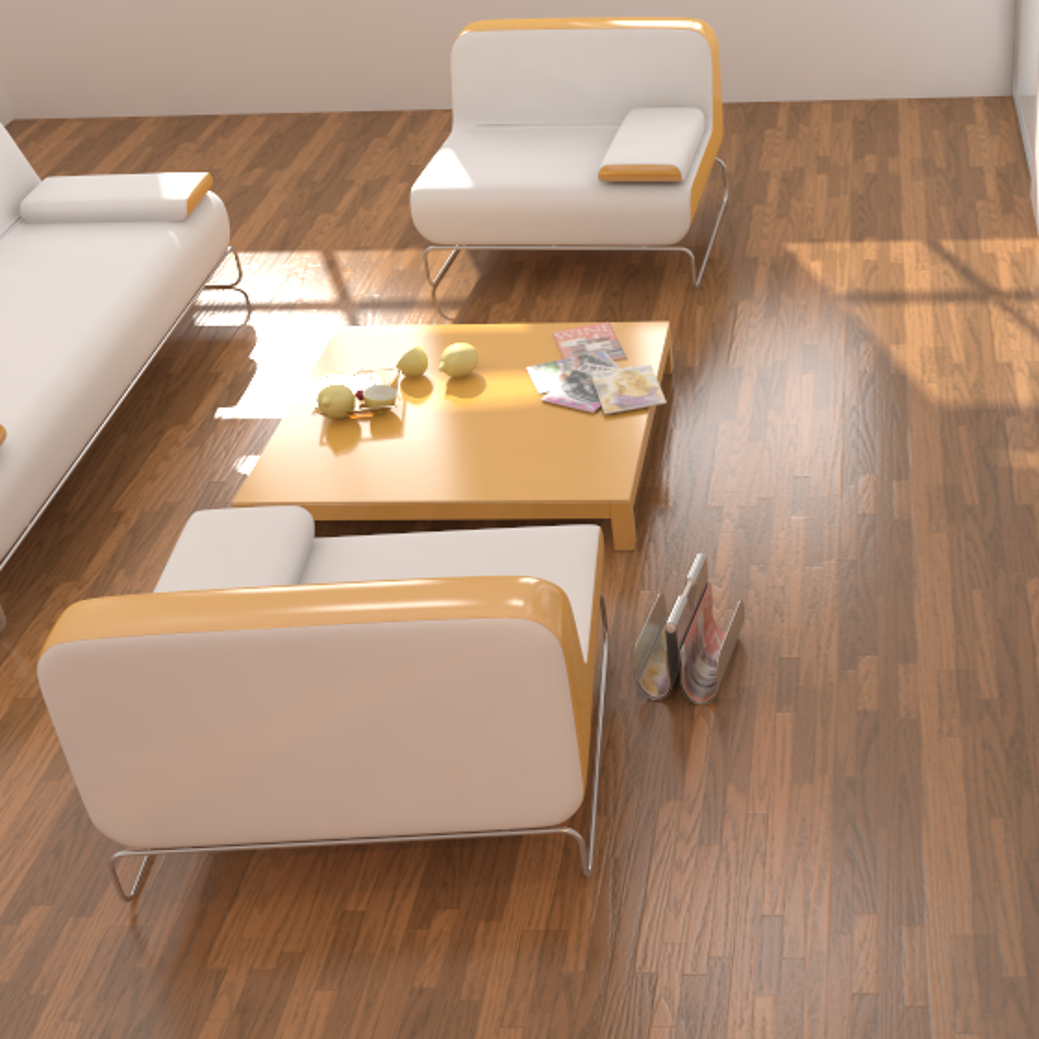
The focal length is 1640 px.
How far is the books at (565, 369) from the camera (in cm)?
459.8
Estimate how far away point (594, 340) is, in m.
4.732
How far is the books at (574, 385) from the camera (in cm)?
451.3
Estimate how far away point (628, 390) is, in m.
4.485
